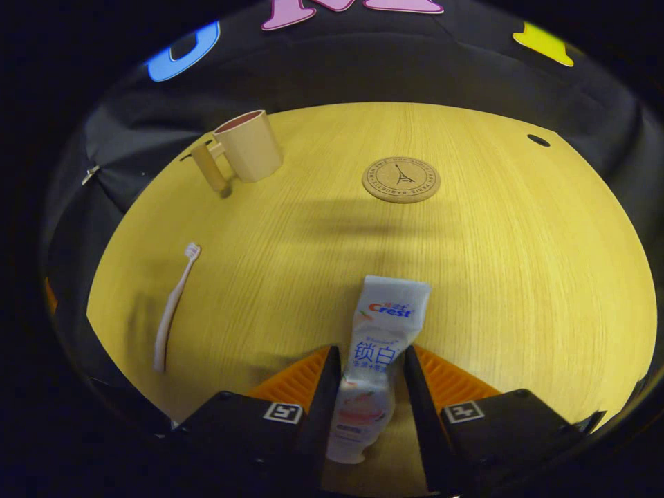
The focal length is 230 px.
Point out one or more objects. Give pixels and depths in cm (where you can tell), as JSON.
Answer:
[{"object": "wooden desktop", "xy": [514, 277], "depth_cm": 14.2}, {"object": "cup", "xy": [246, 146], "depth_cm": 24.3}, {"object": "white toothpaste tube", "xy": [376, 346]}, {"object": "pale toothbrush", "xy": [164, 333]}]

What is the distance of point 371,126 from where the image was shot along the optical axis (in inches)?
13.28

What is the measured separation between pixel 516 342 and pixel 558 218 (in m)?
0.188

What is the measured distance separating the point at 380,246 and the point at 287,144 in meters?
0.290

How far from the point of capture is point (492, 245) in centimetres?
16.5

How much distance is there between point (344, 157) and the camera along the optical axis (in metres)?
0.287

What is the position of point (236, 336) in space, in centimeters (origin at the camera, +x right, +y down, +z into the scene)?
(-8.7, 8.4, 16.9)

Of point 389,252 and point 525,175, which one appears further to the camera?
point 525,175

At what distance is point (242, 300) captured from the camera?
0.618ft

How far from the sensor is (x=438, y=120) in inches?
12.89

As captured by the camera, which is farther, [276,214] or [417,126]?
[417,126]

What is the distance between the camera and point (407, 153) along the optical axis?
0.881ft

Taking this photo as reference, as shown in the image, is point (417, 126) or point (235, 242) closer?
point (235, 242)

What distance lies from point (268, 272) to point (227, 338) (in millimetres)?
81

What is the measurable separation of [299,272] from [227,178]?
0.254 meters

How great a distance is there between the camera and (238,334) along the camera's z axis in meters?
0.170

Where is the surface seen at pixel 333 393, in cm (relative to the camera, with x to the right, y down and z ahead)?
(-0.3, 9.5, 10.5)

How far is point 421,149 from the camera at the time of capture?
0.272 meters
